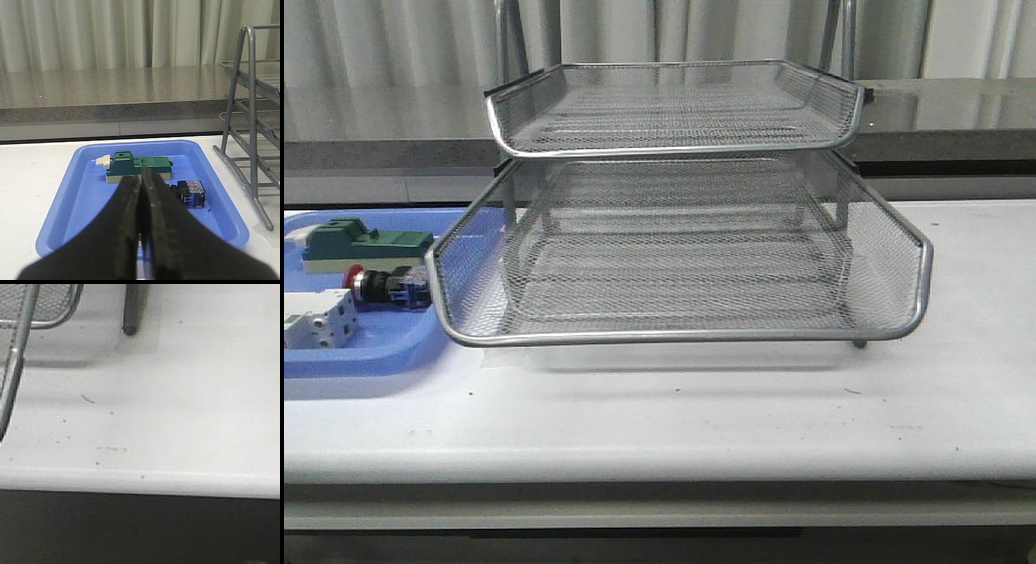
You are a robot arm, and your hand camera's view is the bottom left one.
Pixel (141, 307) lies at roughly 459 mm from the camera.
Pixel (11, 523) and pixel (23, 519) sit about 42 mm from each other.
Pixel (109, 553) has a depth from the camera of 1115 mm.
